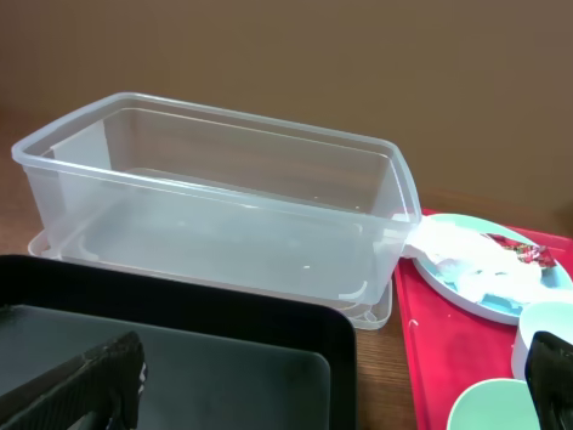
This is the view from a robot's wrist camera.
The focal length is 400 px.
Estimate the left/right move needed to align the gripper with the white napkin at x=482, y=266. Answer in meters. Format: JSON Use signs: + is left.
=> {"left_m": -0.141}
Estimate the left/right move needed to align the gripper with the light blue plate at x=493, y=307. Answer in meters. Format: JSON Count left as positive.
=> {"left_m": -0.145}
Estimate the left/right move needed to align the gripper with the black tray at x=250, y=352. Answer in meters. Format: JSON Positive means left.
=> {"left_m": 0.065}
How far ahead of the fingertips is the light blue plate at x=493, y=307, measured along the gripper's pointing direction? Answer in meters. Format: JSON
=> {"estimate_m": 0.221}
